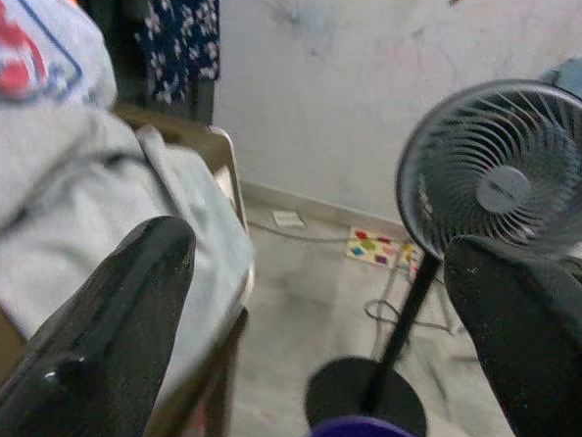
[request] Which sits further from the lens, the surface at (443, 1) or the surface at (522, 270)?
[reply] The surface at (443, 1) is the farther one.
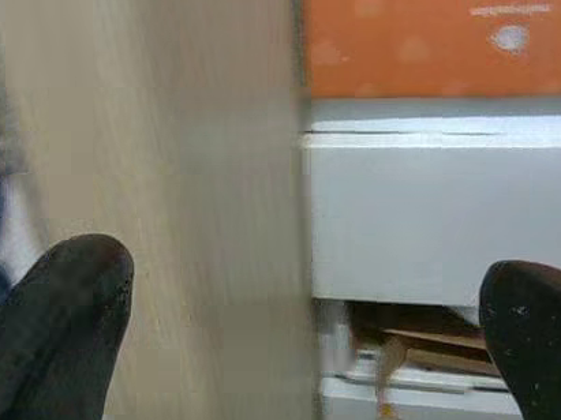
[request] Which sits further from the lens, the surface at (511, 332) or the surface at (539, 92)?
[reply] The surface at (539, 92) is the farther one.
